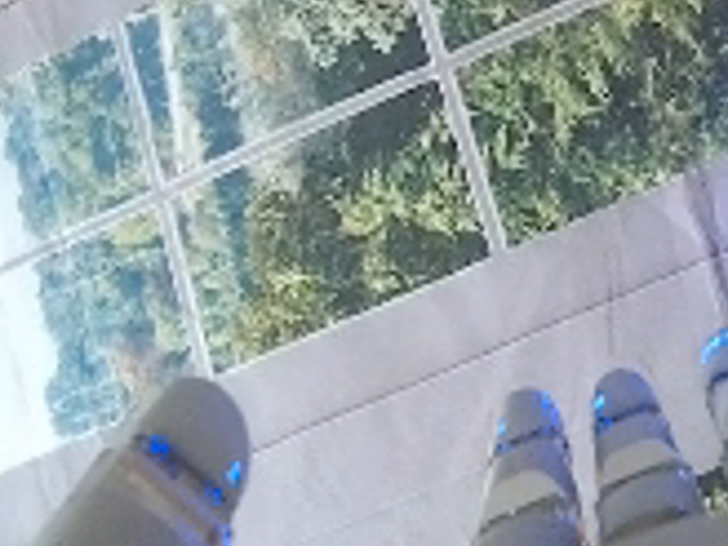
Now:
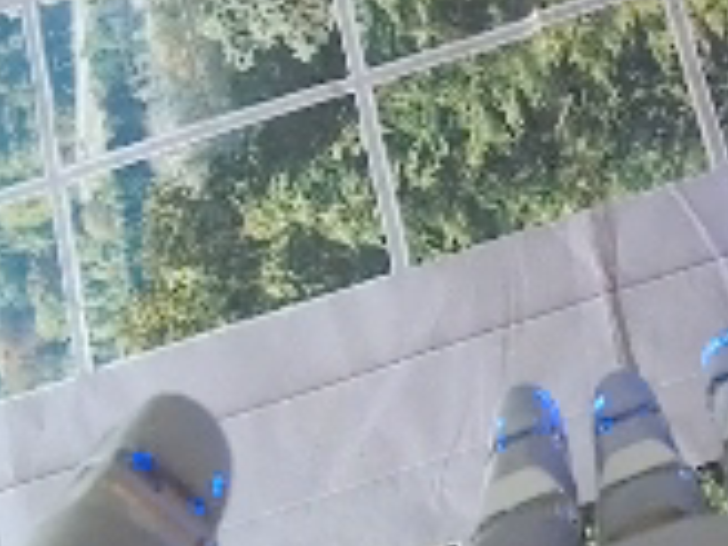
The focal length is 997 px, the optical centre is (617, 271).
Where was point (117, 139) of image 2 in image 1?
[214, 149]
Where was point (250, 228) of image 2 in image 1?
[349, 225]
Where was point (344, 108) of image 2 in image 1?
[428, 95]
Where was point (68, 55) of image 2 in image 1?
[159, 70]
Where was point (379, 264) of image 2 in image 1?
[477, 249]
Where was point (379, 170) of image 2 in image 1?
[468, 155]
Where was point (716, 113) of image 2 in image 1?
out of view
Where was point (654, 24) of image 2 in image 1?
out of view
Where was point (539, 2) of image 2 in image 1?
out of view
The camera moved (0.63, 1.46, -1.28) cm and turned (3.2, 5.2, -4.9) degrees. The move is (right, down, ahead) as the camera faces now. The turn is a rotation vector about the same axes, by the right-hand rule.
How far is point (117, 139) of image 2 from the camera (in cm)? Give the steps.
Match in image 1: (214, 149)
Lens distortion: small, but non-square pixels can throw off triangulation
Depth ≈ 61.1 cm
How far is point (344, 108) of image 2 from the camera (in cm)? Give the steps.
Match in image 1: (428, 95)
Lens distortion: small, but non-square pixels can throw off triangulation
Depth ≈ 60.6 cm
